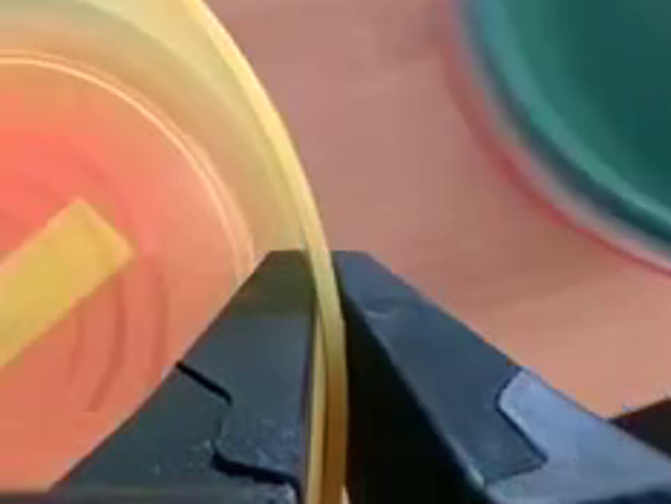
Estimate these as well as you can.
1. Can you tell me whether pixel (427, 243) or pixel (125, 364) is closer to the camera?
pixel (125, 364)
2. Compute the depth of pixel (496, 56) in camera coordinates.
7.9 inches
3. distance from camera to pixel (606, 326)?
12.1 inches
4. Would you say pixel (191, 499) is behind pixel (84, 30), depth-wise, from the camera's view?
no
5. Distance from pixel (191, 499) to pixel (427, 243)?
10.7 inches
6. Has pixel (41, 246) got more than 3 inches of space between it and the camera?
yes
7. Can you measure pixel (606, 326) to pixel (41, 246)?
8.4 inches
